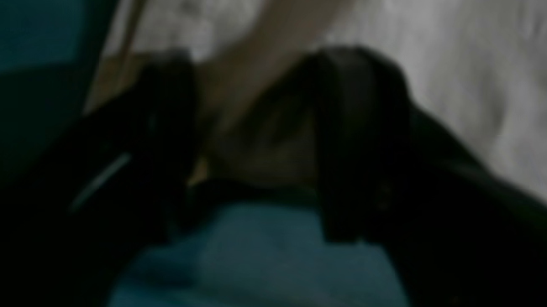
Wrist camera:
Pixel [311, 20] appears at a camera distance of 11.3 cm.
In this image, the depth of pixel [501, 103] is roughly 13.2 cm.
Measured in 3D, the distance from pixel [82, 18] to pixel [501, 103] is 11.5 cm.
